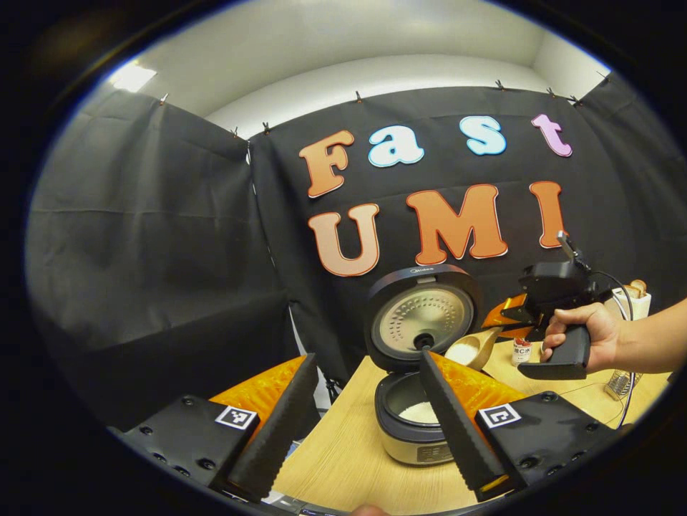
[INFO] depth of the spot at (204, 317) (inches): 26.4
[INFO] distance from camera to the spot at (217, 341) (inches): 26.9
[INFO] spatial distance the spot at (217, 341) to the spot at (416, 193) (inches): 38.4
